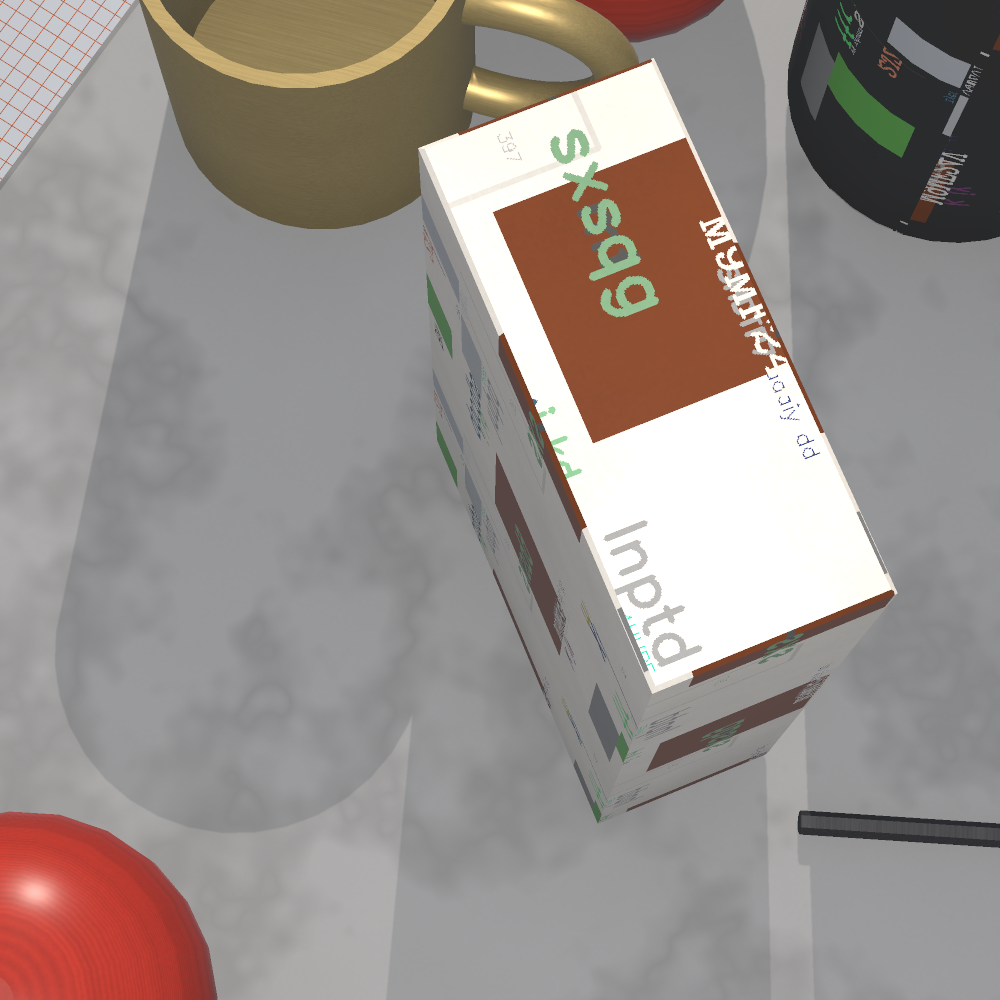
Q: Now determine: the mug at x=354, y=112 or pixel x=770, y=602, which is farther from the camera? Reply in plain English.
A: The mug at x=354, y=112 is the more distant one.
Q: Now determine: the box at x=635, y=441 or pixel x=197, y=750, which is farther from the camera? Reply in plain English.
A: Pixel x=197, y=750 is the more distant one.
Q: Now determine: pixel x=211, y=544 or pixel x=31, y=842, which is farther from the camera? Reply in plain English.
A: Pixel x=211, y=544 is the more distant one.
